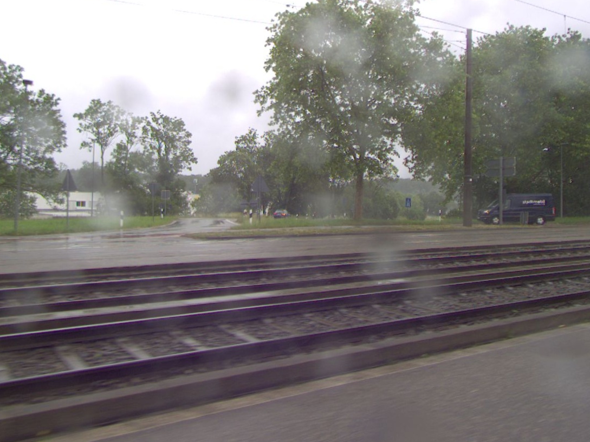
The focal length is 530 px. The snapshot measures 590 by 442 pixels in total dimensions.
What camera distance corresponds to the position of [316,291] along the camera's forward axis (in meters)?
8.52

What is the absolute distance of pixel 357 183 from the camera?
34716mm

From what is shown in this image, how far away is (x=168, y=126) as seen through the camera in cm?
7228

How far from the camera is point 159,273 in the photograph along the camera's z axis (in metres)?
9.48

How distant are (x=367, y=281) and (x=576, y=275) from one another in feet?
15.9

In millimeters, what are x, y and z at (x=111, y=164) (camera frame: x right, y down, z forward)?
(-22233, -6511, 62549)

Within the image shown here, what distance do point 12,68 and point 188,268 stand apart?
4584 cm

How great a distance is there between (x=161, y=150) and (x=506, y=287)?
68.4m

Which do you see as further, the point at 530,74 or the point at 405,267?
the point at 530,74

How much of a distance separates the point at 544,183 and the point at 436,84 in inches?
1150

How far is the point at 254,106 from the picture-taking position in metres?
36.4

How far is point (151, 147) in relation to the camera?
73.0m

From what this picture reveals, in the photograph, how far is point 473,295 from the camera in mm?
8931

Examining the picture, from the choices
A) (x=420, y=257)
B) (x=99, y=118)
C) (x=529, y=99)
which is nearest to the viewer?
(x=420, y=257)

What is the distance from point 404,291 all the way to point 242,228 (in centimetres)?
1494

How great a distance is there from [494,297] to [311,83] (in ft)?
81.7

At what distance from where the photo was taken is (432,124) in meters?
34.9

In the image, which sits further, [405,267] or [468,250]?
[468,250]

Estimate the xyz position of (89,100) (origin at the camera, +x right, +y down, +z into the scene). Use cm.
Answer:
(-2577, -1450, 6392)

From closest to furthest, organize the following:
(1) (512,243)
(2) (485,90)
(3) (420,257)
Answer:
(3) (420,257), (1) (512,243), (2) (485,90)

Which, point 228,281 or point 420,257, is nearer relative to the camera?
point 228,281

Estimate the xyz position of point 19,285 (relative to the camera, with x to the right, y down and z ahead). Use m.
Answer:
(-4.32, 0.99, 8.08)

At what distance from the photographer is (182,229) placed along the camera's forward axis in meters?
22.3
